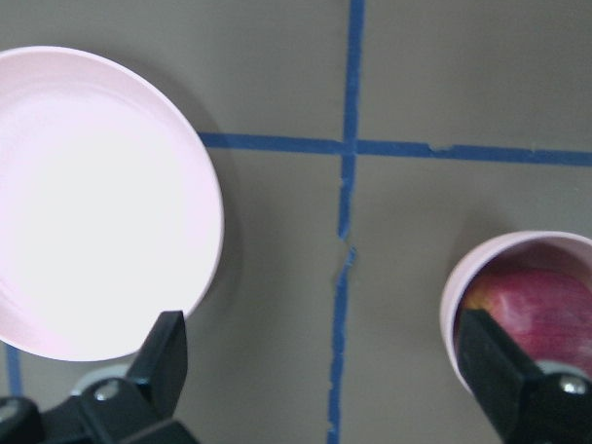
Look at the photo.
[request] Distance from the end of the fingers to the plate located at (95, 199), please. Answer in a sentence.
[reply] Right now, the plate located at (95, 199) is 21 centimeters from the gripper tips.
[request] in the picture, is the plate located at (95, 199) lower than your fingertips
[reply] No.
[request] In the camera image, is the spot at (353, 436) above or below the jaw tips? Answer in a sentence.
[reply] The spot at (353, 436) appears below the jaw tips in the camera image.
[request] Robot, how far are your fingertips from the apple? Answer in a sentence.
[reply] Measured from the fingertips, the apple is 18 centimeters away.
